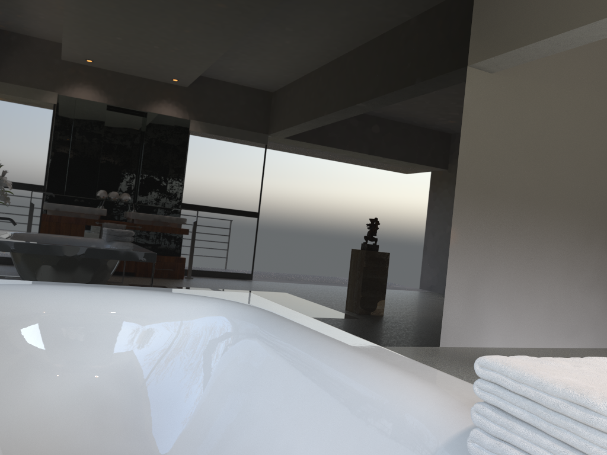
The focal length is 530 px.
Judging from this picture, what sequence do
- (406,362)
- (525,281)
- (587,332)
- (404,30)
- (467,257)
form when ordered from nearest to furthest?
1. (406,362)
2. (404,30)
3. (467,257)
4. (525,281)
5. (587,332)

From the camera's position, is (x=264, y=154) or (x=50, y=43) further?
(x=264, y=154)

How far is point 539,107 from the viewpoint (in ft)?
15.4

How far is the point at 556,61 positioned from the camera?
15.7 feet

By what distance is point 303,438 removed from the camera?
1.23 meters

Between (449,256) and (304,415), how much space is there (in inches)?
128

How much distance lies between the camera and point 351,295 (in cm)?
389

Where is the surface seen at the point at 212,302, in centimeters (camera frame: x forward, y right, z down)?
(197, -34, 30)

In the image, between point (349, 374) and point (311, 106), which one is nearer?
point (349, 374)

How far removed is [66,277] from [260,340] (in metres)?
1.88

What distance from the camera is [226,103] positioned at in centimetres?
345

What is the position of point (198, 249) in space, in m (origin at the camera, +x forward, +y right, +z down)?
(3.39, -0.68, 0.17)

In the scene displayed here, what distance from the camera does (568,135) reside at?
15.9 feet

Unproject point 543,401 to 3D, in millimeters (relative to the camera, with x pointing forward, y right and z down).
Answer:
(627, 286, 214)

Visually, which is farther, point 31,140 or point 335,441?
point 31,140

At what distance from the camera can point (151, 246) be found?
3.26 m

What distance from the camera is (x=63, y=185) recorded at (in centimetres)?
304

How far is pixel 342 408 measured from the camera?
3.81 feet

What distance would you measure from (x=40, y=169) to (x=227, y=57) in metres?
1.35

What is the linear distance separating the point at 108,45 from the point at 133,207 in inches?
38.4

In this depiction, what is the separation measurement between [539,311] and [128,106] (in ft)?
12.6

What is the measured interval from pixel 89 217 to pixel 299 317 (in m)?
1.88

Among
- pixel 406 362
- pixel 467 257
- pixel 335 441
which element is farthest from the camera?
pixel 467 257
